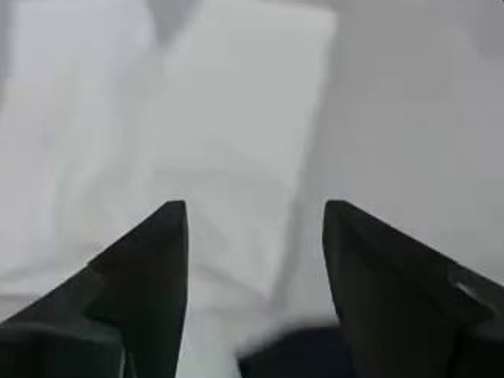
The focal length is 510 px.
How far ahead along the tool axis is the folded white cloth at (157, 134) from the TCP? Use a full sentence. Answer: For the fingertips to be even with the folded white cloth at (157, 134), the arm must advance 32.6 centimeters.
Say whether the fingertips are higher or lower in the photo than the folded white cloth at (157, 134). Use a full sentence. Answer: The fingertips are lower in the photo.
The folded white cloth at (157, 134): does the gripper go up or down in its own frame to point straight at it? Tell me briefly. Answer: Move the gripper down.
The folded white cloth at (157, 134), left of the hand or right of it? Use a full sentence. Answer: Relative to the end effector, the folded white cloth at (157, 134) falls on the left.
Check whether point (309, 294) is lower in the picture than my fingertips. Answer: Yes.
